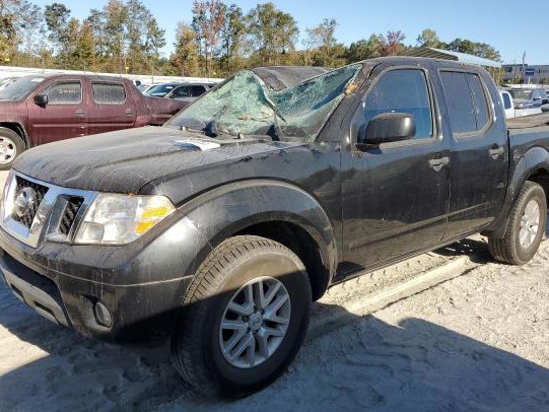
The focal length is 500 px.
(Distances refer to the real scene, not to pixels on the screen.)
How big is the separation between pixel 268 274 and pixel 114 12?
50.5 meters

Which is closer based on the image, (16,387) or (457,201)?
(16,387)

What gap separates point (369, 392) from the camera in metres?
2.78

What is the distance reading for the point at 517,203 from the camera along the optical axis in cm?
460

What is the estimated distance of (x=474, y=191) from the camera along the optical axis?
13.2 feet

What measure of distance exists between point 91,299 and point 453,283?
3180 millimetres

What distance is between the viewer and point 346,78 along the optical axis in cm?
341

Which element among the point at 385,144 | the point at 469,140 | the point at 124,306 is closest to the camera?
the point at 124,306

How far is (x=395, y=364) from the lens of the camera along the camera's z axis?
10.0ft

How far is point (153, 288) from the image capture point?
7.64ft

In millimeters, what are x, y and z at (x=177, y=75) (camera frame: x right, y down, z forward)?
(-8746, -11719, 45791)

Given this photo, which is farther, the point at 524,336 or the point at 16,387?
the point at 524,336

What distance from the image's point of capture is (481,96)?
429cm

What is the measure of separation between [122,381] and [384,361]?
157 centimetres

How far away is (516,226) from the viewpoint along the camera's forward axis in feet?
15.2

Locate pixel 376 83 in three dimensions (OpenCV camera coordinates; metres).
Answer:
(0.69, -0.83, 3.39)

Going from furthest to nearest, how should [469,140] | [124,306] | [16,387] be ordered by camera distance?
[469,140] → [16,387] → [124,306]

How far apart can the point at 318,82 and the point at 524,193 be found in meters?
2.42

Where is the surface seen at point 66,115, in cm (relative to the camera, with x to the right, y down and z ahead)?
(-400, -175, 984)

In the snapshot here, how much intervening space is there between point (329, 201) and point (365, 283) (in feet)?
5.37

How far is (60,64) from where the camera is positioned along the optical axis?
134 feet

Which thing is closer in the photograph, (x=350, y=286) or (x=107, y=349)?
(x=107, y=349)

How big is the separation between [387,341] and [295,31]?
51.4 meters
